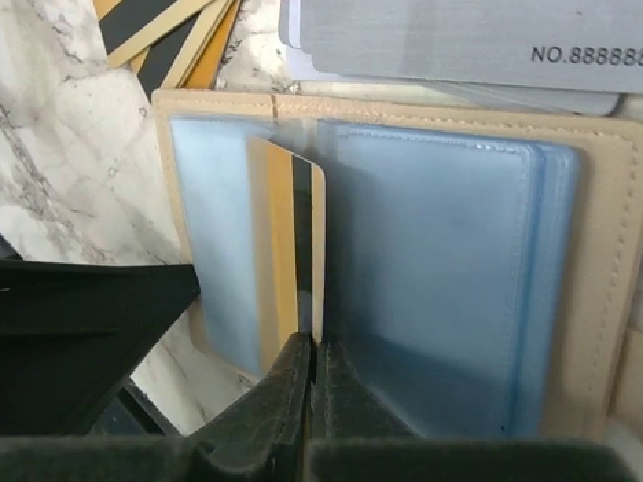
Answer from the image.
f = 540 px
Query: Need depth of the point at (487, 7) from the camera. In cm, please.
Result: Around 10.5 centimetres
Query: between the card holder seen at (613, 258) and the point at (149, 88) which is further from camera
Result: The point at (149, 88)
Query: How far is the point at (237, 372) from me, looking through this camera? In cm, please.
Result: Around 21.3 centimetres
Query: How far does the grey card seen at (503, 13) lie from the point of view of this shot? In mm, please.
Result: Around 103 millimetres
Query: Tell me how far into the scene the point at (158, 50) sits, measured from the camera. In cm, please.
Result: Around 19.2 centimetres
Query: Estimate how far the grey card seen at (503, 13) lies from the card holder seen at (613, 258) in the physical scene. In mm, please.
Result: Around 52 millimetres
